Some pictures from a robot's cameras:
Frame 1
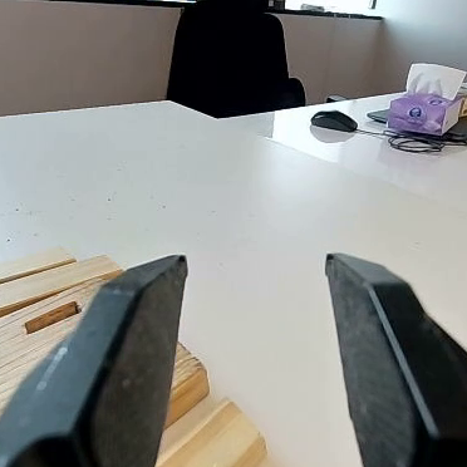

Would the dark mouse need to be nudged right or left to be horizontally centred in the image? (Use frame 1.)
left
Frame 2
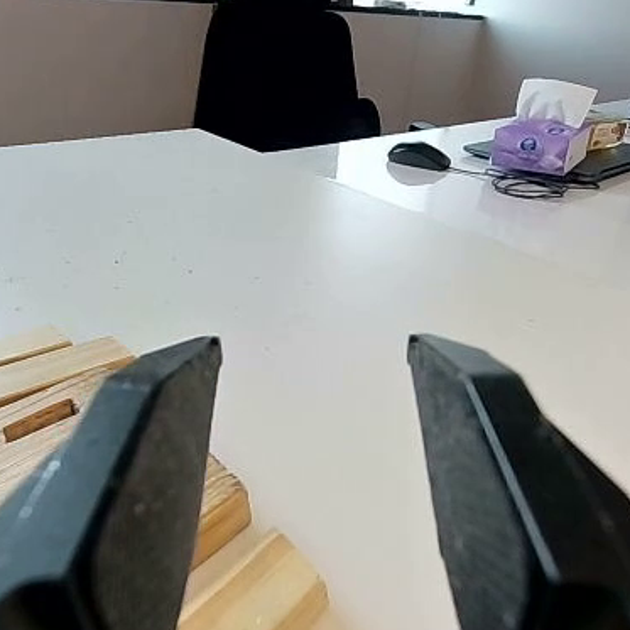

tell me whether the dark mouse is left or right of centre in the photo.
right
